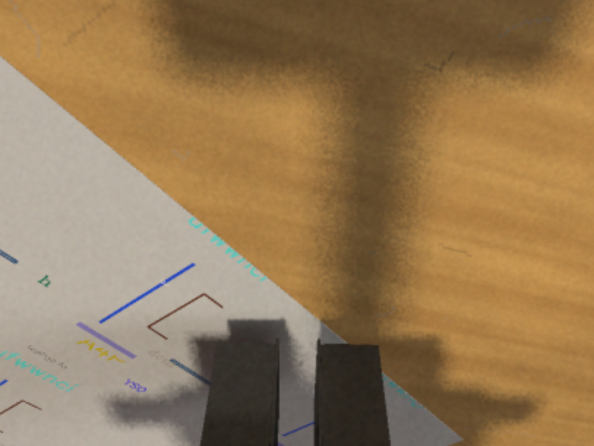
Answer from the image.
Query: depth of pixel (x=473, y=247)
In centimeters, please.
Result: It's 11 cm away.
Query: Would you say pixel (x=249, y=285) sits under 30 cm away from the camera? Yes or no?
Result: yes
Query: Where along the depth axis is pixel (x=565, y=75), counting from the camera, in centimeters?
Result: It's about 8 cm away.
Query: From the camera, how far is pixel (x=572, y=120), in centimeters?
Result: Pixel (x=572, y=120) sits about 9 cm away.
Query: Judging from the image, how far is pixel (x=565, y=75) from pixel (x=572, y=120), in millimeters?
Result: Somewhere around 9 mm.
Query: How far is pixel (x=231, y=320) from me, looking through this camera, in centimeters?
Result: Depth: 12 cm.
